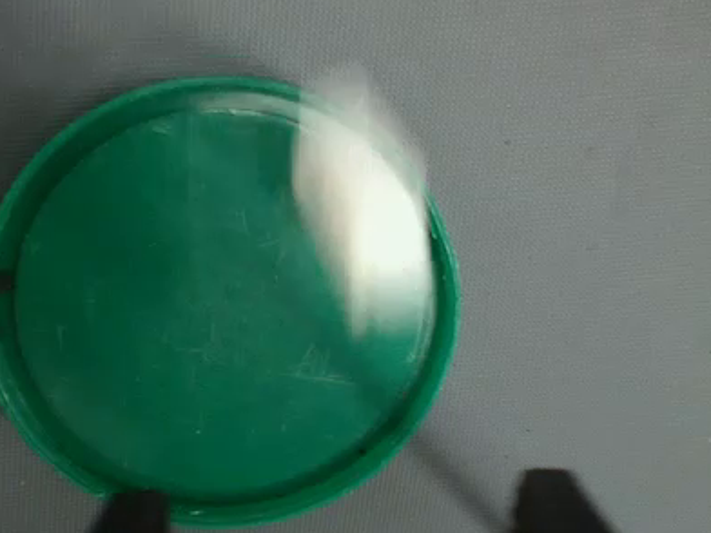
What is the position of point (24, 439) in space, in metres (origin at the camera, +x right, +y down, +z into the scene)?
(-0.062, 0.032, 0.202)

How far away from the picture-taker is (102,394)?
0.670 feet

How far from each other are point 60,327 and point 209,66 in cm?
5.5

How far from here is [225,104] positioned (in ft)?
0.625

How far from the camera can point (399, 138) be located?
0.661ft

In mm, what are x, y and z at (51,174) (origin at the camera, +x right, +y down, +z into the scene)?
(-53, -16, 189)

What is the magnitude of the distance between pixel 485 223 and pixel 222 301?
0.052 metres

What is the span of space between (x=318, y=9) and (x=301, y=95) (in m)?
0.015

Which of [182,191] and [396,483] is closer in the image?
[182,191]

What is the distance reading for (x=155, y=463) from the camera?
211 millimetres

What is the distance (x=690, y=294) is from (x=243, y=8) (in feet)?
0.338

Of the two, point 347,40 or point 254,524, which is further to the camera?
point 254,524

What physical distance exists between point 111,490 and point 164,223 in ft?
0.177

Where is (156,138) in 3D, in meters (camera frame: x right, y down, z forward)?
(-0.035, -0.022, 0.191)

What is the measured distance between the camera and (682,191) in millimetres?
213

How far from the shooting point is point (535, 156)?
0.207 meters

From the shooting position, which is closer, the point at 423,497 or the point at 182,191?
the point at 182,191

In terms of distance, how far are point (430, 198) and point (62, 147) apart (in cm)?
6.7

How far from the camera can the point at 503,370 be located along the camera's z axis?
0.722 ft

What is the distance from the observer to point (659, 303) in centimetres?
22.1

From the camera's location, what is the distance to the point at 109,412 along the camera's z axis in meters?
0.206
